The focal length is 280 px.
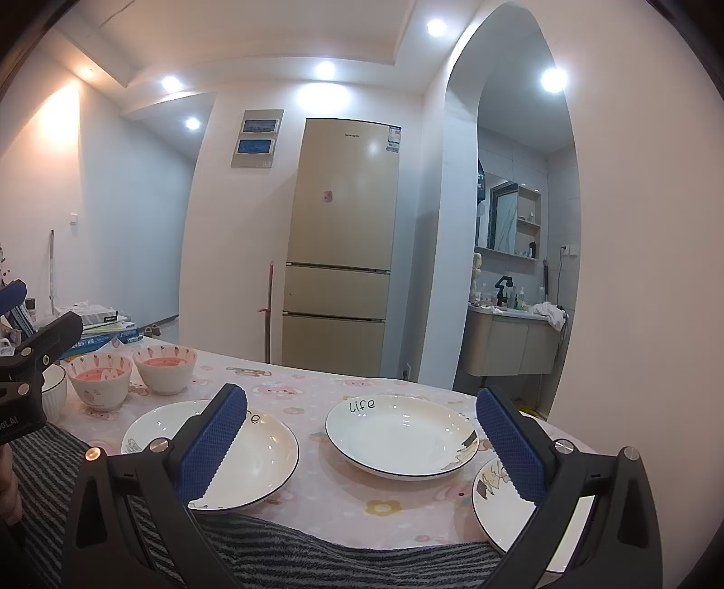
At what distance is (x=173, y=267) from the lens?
3193mm

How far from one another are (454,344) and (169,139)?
3.736 m

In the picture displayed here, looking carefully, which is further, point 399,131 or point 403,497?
point 399,131

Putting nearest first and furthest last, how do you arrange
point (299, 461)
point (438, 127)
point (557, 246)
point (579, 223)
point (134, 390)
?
point (299, 461) < point (134, 390) < point (438, 127) < point (579, 223) < point (557, 246)

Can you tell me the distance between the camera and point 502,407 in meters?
0.084

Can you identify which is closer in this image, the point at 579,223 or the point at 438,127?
the point at 438,127

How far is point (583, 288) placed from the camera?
18.98 inches

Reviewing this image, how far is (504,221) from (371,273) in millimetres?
1323

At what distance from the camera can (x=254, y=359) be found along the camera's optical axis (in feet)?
6.003

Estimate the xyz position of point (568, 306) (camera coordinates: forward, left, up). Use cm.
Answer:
(172.1, -159.8, -0.7)

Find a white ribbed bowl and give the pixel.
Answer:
(54, 397)

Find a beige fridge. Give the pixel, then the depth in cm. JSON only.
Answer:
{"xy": [340, 254], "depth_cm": 135.3}

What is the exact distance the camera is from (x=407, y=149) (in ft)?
5.952

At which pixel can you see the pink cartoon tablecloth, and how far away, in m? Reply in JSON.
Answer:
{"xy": [344, 499], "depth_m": 0.234}

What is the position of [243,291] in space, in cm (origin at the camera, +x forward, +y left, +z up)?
(179.9, 81.3, 9.3)

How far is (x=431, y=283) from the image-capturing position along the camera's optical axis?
4.959 feet

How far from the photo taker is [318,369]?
1.407 metres

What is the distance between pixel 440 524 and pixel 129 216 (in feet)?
11.336

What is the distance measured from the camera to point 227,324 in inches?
71.23

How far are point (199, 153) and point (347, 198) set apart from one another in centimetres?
138.4
